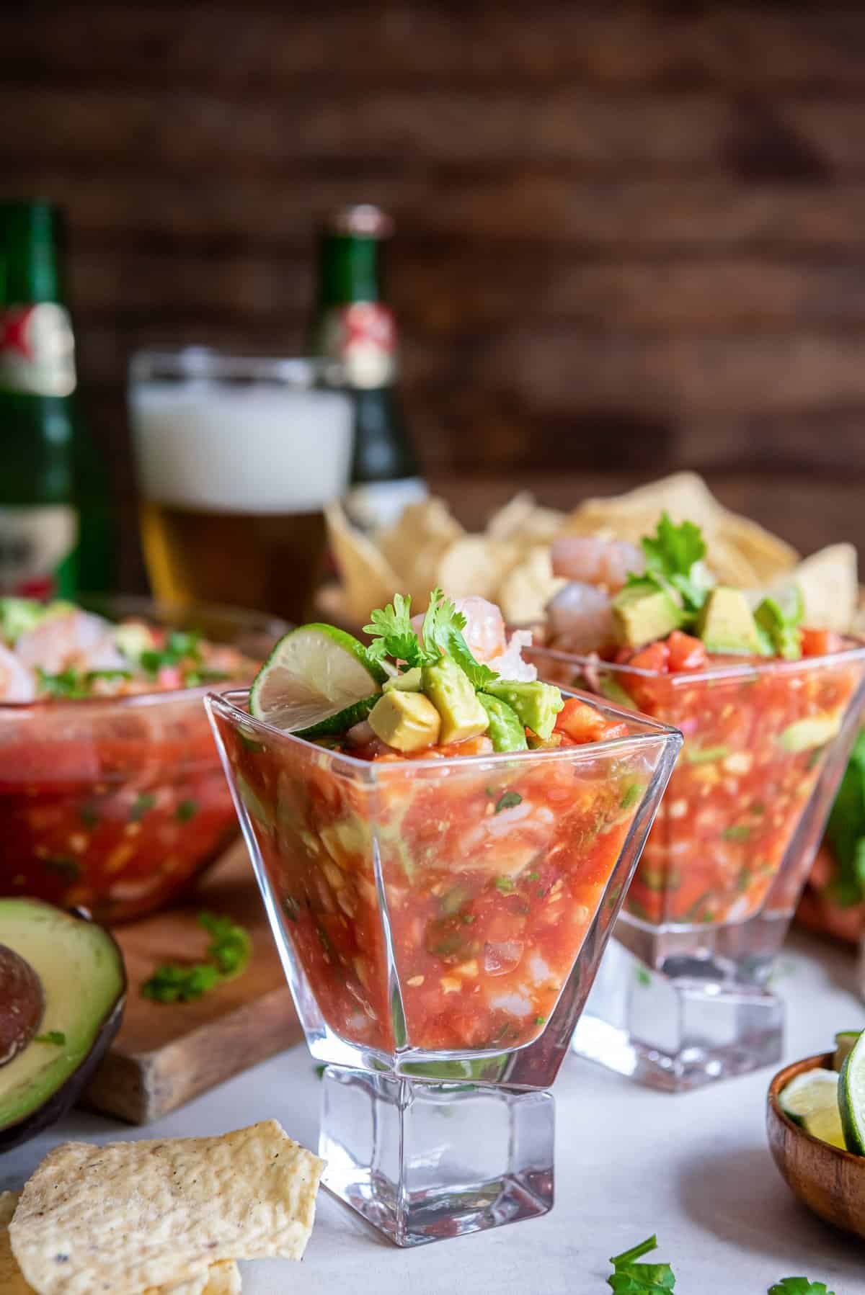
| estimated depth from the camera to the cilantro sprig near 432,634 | 50.3 centimeters |
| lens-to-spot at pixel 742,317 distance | 118.5 centimeters |
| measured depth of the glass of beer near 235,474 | 87.1 centimeters |
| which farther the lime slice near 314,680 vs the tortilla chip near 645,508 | The tortilla chip |
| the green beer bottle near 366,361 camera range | 101.4 centimeters |
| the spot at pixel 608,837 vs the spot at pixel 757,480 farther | The spot at pixel 757,480 |
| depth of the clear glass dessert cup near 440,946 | 50.1 centimeters |
